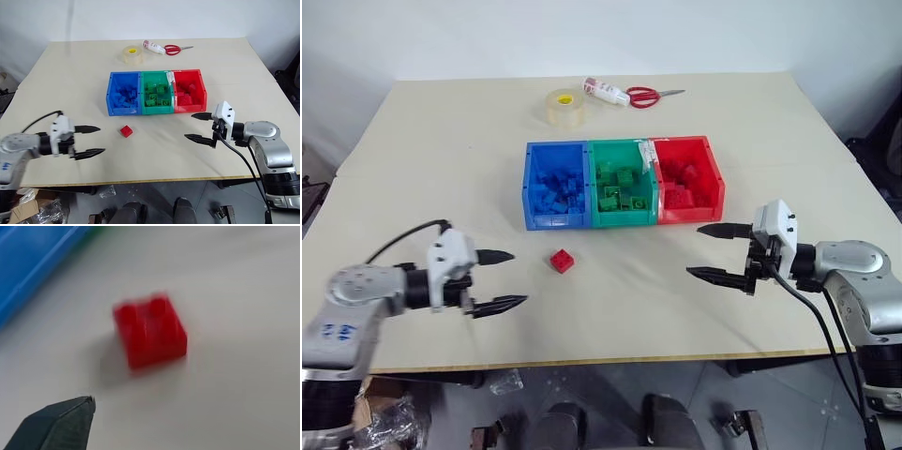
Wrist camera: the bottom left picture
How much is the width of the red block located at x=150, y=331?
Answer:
around 1.3 inches
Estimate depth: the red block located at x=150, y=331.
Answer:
around 7.1 inches
